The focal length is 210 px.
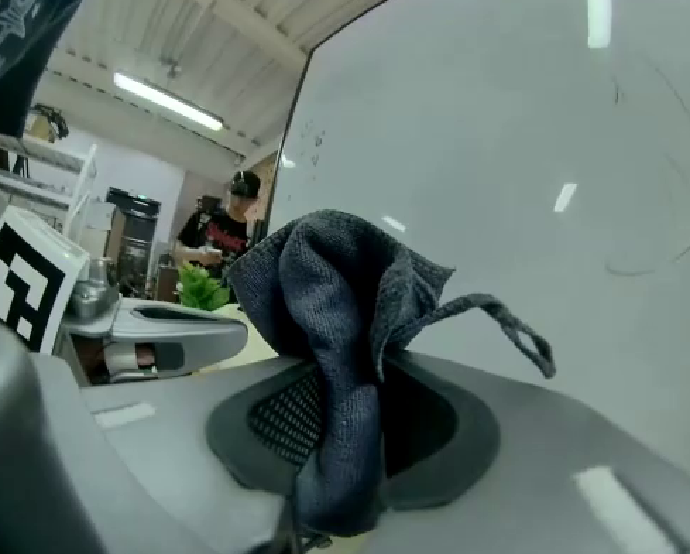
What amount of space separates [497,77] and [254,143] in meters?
2.997

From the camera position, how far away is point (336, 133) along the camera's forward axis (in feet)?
0.943

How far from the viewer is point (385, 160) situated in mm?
226

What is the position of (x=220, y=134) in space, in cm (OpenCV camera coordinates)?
(-153.8, -165.5, 205.5)

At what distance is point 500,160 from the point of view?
143 millimetres

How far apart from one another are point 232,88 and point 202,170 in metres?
1.309

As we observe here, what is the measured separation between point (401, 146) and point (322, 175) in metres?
0.134

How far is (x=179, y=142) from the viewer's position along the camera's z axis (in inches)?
75.83

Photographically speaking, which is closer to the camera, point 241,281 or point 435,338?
point 241,281

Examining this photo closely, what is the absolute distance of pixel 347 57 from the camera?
293mm

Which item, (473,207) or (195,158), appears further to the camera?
(195,158)

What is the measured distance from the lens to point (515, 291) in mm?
139

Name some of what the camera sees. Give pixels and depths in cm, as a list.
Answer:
- dark grey cloth (335,355): 8.9 cm

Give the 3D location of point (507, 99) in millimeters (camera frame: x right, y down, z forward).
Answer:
(157, -168, 131)

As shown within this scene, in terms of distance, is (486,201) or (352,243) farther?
(486,201)

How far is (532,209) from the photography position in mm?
128

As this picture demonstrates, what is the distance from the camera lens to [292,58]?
1.087 meters

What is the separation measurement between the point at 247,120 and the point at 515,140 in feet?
8.918
